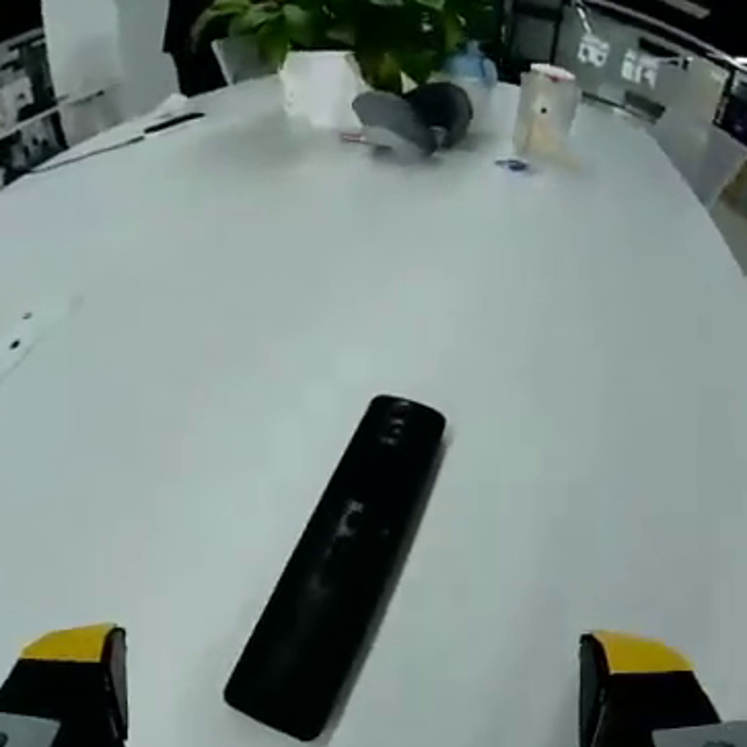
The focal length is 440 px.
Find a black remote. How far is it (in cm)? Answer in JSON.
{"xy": [301, 651], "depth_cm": 14.2}
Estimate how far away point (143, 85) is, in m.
1.691
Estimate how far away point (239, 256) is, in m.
0.305
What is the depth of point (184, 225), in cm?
34.2
